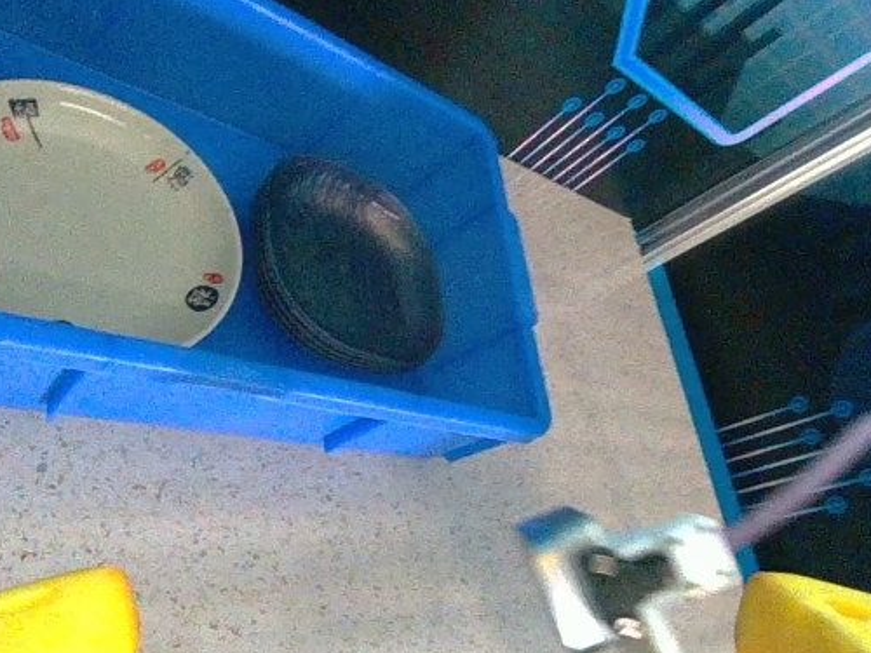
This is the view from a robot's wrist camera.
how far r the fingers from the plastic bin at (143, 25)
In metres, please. 0.390 m
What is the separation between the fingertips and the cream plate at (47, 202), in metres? 0.316 m
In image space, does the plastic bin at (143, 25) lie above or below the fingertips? above
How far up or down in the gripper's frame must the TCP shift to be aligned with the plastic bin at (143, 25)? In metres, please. up by 0.069 m
